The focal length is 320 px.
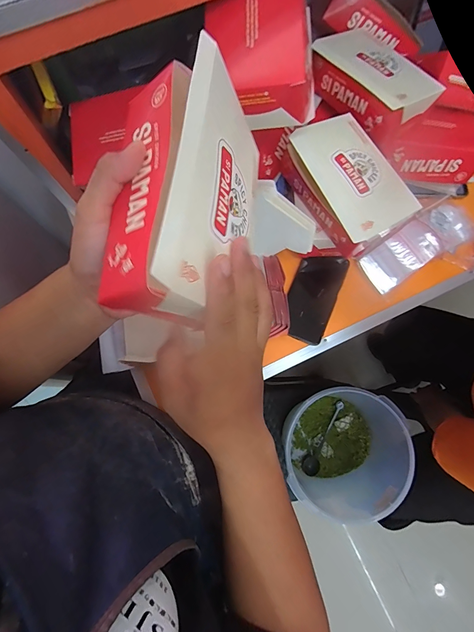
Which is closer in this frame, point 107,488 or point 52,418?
point 107,488

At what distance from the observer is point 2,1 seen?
276 millimetres

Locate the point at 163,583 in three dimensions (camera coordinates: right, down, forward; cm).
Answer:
(-5.3, 19.3, 23.2)

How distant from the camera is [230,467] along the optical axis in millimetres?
272

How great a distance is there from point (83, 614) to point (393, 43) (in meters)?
0.786

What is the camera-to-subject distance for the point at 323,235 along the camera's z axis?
1.630 feet

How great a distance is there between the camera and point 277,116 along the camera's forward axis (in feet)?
1.214

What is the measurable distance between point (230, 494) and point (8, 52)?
45.7cm

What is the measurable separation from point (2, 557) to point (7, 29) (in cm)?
40.7

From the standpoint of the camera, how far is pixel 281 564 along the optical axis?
0.288 metres

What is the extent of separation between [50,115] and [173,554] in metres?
0.524

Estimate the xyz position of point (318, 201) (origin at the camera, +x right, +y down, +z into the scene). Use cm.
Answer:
(11.3, -15.9, 44.4)

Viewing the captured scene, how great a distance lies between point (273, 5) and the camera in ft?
1.202

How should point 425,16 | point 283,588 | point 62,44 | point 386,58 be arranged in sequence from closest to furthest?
1. point 283,588
2. point 62,44
3. point 386,58
4. point 425,16

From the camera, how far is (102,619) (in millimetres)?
175

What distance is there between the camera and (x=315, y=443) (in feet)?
2.705

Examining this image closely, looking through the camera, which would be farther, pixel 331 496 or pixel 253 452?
pixel 331 496

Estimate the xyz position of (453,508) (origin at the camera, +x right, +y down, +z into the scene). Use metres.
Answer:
(0.539, 0.479, 0.799)

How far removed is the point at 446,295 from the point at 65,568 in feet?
3.825

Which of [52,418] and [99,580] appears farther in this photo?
[52,418]

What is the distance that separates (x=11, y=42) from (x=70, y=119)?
143 mm

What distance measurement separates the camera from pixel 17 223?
31.38 inches

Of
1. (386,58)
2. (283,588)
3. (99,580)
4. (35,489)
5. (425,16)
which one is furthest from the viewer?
(425,16)
